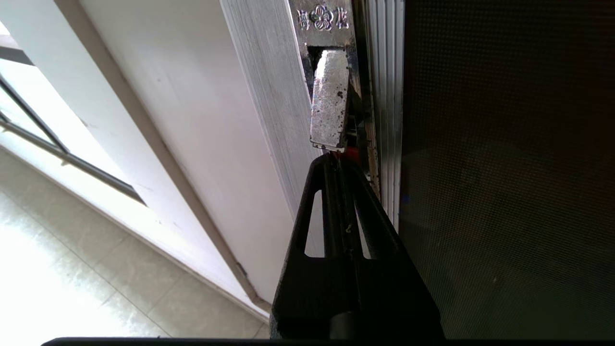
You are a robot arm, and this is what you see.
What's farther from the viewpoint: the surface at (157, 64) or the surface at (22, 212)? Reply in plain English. The surface at (22, 212) is farther.
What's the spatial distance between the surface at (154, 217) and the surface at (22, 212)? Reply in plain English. 1.9 metres or so.
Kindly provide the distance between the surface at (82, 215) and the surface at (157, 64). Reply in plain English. Somewhere around 2.3 metres.
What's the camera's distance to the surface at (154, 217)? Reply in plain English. The depth is 1.4 metres.
